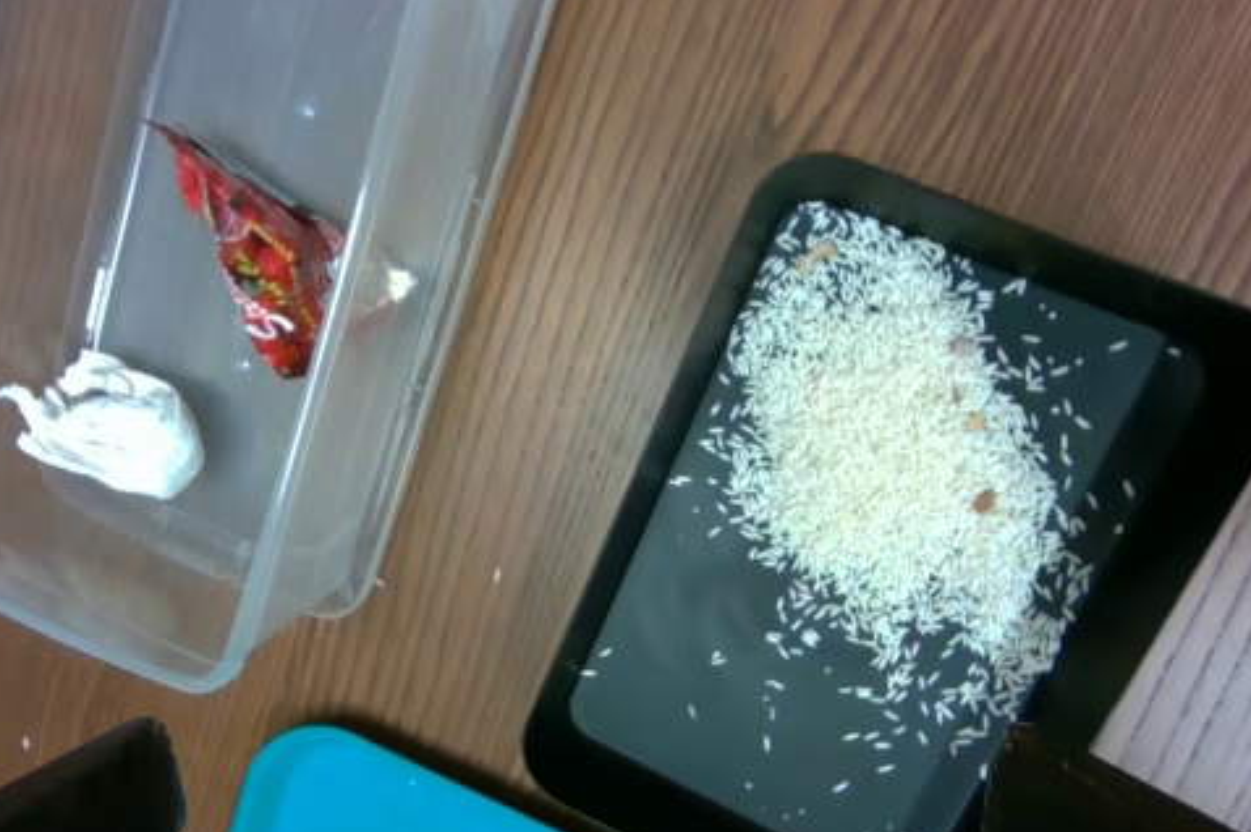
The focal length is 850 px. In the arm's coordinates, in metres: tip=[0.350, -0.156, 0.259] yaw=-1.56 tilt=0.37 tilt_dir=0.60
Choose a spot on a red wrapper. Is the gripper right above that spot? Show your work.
Red wrapper: at (281, 242)
Spot straight below the gripper: (718, 463)
Error right in the image ≈ -0.175 m
Error up in the image ≈ 0.090 m
Image right, in the arm's axes = (cos(yaw), sin(yaw)) = (cos(-1.56), sin(-1.56)) = (0.011, -1.000)
Image up, in the arm's axes = (-sin(yaw), cos(yaw)) = (1.000, 0.011)
Move = error right × image right + error up × image up = -0.175 × (0.011, -1.000) + 0.090 × (1.000, 0.011) = (0.088, 0.176) m
Target = tip + move = (0.350, -0.156) + (0.088, 0.176) = (0.438, 0.020) m
Length of the move = √(0.088² + 0.176²) = 0.197 m
Lined up (within 0.02 m)? 0.197 ≥ 0.02, so no
